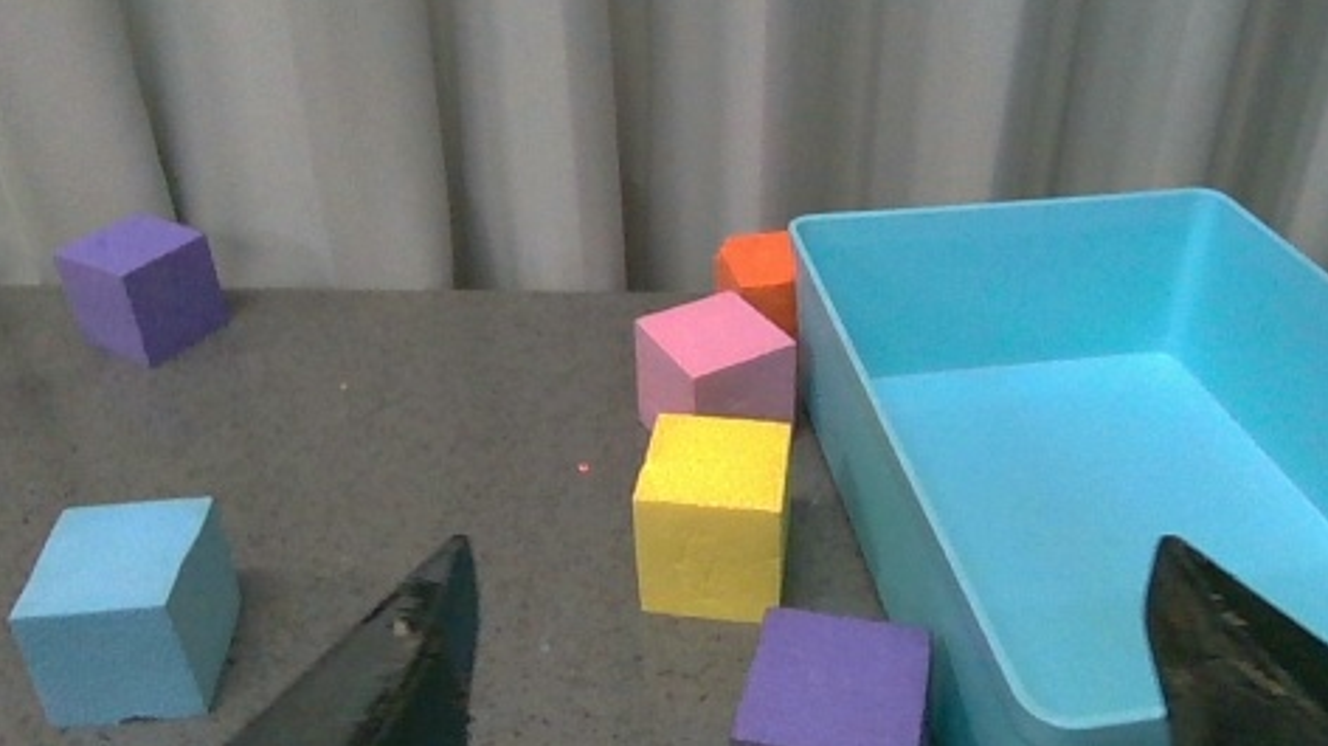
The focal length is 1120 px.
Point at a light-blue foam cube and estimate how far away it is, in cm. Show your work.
Position in the image: (125, 612)
Edges: (12, 622), (237, 603)
Span in pixels = sqrt((237 - 12)^2 + (622 - 603)^2) = 226 px
Actual span ≈ 8.3 cm
Distance = focal length * actual span / span in pixels = 1120 * 8.3 / 226 = 41.1 cm
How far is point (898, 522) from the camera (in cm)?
42.1
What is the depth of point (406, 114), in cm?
66.4
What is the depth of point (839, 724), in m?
0.348
